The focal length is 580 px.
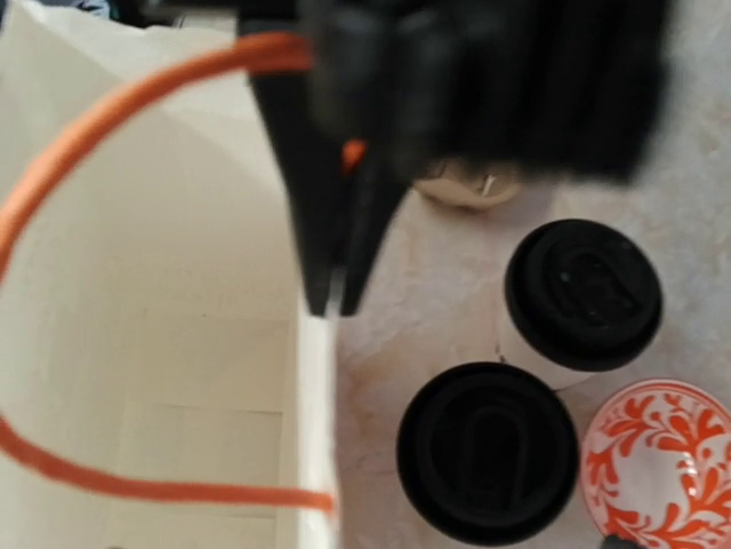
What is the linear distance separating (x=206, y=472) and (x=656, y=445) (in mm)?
300

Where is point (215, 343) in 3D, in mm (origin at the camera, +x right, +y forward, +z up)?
(-102, 405, -48)

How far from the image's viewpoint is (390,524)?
35.7 cm

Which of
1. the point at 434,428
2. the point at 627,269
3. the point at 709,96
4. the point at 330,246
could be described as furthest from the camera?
the point at 709,96

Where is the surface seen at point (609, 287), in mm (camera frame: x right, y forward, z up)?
(132, 294, -7)

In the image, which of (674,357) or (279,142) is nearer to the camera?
(279,142)

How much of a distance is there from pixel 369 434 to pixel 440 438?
128 mm

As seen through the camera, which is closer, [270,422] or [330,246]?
[330,246]

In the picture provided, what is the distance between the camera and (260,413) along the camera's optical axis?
0.387 metres

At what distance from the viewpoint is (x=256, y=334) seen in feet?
1.354

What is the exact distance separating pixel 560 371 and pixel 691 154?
0.301m

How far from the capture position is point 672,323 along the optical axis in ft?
1.339

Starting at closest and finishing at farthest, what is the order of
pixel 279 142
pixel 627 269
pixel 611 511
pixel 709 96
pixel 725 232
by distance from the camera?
pixel 279 142
pixel 627 269
pixel 611 511
pixel 725 232
pixel 709 96

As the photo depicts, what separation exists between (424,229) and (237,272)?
15.0cm

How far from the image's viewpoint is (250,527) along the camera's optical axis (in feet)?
1.172

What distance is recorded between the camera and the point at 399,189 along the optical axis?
13.5cm

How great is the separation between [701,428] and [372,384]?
22.1 cm

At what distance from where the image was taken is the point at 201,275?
396mm

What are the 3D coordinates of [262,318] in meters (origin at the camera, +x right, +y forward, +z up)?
(-0.071, 0.419, -0.031)

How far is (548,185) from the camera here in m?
0.465

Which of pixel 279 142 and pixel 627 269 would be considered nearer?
pixel 279 142

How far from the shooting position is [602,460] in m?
0.350

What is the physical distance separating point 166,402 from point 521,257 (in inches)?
9.96
